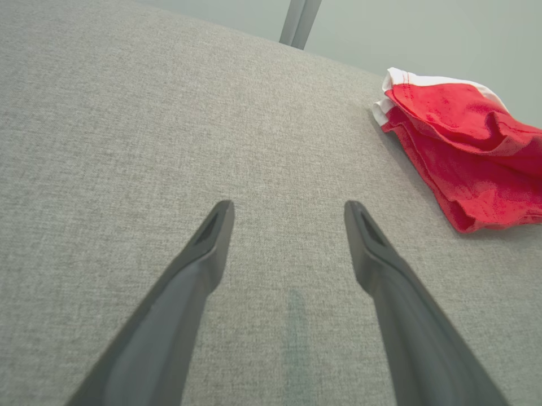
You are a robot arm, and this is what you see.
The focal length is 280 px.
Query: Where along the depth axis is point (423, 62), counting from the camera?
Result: approx. 715 millimetres
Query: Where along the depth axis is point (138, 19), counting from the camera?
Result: approx. 276 millimetres
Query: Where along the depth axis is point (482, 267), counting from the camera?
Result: approx. 188 millimetres
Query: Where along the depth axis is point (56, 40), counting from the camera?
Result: approx. 211 millimetres
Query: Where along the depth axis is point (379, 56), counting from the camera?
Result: approx. 701 millimetres
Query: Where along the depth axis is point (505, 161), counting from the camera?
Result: approx. 212 millimetres
